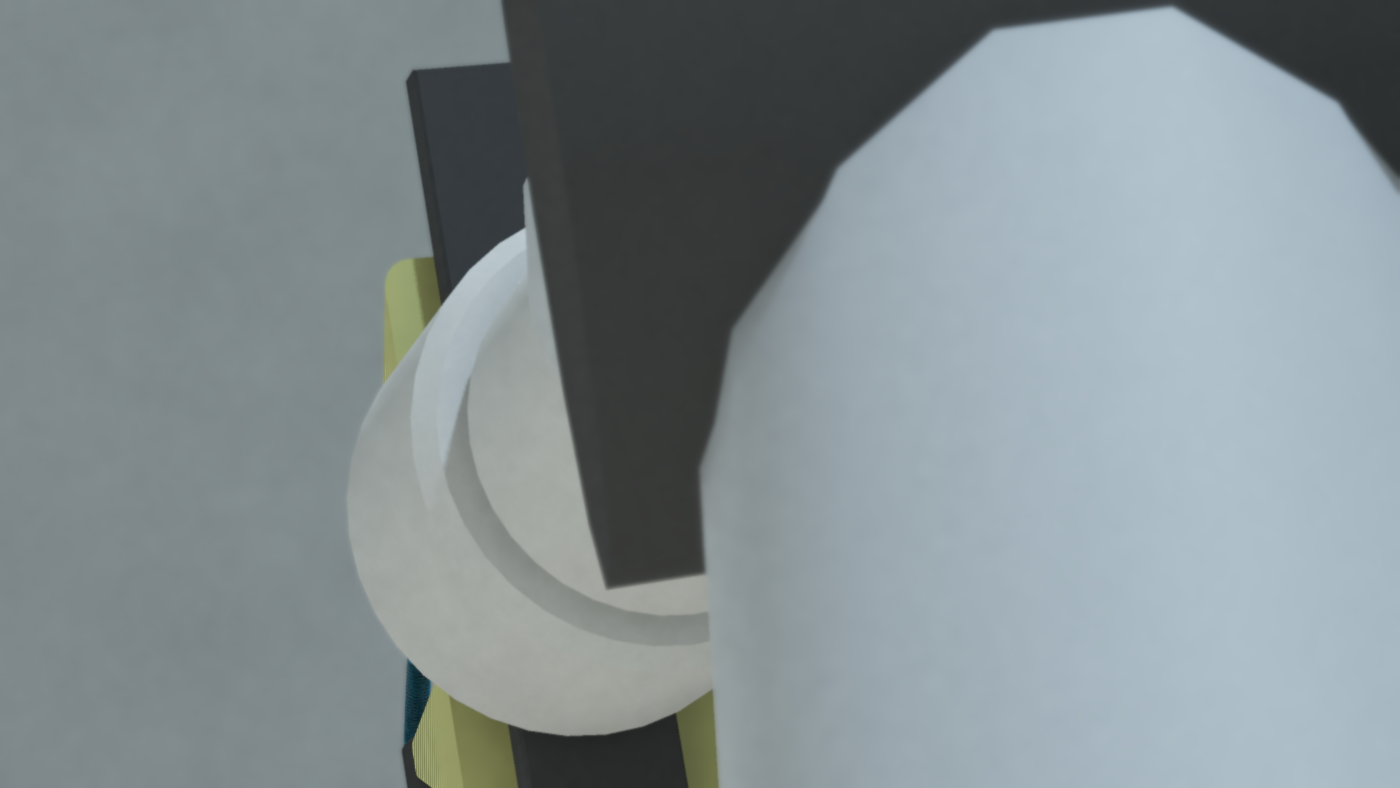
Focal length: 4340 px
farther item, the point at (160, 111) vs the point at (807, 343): point at (160, 111)
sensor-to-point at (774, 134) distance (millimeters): 359
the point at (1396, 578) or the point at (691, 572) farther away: point at (691, 572)
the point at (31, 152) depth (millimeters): 1761
